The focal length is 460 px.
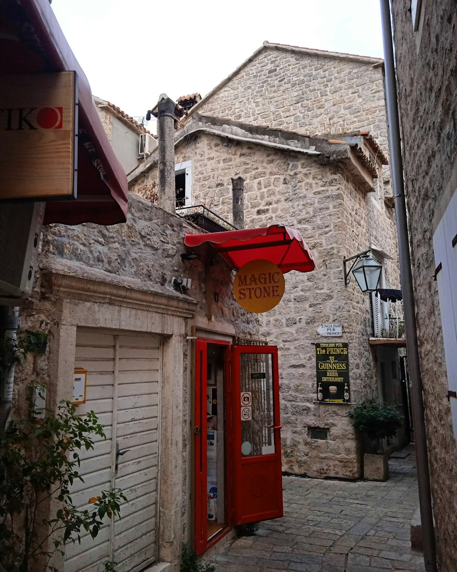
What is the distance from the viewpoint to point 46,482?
2.53 m

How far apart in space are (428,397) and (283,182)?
6.87 metres

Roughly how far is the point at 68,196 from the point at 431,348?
264 cm

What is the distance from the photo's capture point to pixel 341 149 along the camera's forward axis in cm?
897

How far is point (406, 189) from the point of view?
412cm

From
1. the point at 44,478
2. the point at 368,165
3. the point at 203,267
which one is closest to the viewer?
the point at 44,478

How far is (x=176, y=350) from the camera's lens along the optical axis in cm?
460

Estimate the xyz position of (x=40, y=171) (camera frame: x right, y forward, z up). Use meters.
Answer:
(-0.76, 1.84, 0.46)

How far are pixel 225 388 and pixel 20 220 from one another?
3834mm

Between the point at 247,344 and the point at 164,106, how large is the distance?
3.26 metres

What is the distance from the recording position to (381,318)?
10.5m

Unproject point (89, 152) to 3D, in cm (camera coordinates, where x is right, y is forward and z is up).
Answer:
(-68, 223, 65)

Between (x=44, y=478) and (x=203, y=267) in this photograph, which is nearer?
(x=44, y=478)

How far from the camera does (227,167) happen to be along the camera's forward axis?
10133 mm

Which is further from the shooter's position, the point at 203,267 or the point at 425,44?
the point at 203,267

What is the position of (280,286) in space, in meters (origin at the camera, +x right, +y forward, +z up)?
(0.57, 5.01, -0.01)

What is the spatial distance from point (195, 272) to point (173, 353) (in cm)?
108

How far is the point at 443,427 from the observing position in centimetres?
301

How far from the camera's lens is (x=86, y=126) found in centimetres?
211

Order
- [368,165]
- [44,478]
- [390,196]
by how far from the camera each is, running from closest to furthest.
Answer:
[44,478]
[368,165]
[390,196]

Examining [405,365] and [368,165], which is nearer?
[368,165]

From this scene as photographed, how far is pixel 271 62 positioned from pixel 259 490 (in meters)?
11.3

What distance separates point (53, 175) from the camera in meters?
1.82
